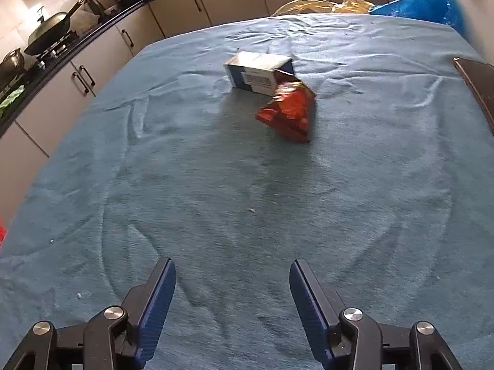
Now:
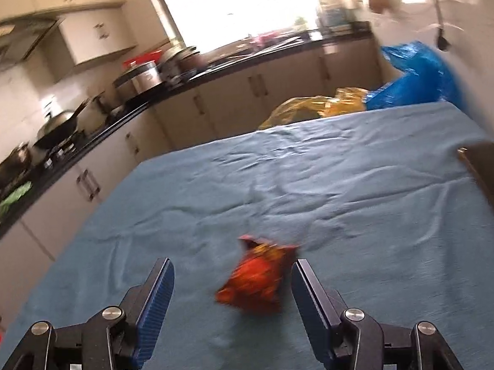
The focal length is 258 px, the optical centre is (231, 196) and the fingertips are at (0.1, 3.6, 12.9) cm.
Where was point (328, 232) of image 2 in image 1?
[338, 87]
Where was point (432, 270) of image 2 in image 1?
[427, 126]
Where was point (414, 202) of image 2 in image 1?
[411, 80]
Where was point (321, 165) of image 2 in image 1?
[330, 44]
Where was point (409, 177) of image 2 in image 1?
[408, 64]
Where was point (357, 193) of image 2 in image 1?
[362, 65]
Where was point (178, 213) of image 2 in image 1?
[195, 75]
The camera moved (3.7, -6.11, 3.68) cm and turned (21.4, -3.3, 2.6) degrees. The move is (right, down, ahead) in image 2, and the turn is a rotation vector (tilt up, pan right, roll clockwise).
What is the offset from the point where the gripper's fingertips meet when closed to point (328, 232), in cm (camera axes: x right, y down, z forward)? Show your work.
Same point in image 1: (338, 87)
Lens distortion: too large to triangulate
Estimated depth ≈ 22.9 cm
Right of the camera ≈ 9.2 cm
Down from the camera ≈ 3.4 cm
From the fingertips = (right, down, depth) - fingertips = (9.2, 3.4, 22.9) - (0.1, 3.6, 12.9) = (9.1, -0.2, 10.0) cm
Between the fingers? no
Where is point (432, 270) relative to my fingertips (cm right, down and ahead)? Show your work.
Same point in image 1: (427, 126)
Lens distortion: too large to triangulate
Estimated depth ≈ 14.9 cm
Right of the camera ≈ 15.6 cm
Down from the camera ≈ 5.7 cm
From the fingertips = (right, down, depth) - fingertips = (15.6, 5.7, 14.9) - (0.1, 3.6, 12.9) = (15.5, 2.1, 2.0) cm
Between the fingers? no
